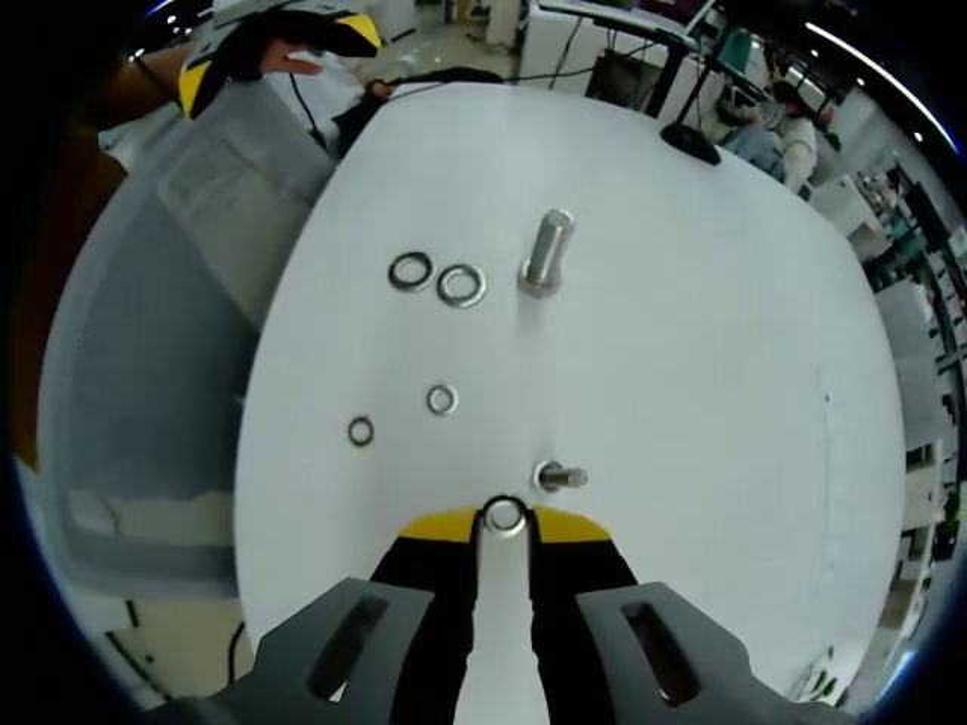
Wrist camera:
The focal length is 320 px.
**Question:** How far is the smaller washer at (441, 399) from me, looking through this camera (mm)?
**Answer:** 196 mm.

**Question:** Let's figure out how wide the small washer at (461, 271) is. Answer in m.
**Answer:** 0.035 m.

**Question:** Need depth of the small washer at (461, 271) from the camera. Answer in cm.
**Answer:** 22.7 cm.

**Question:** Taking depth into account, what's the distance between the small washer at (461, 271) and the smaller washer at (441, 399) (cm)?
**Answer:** 9.6 cm.

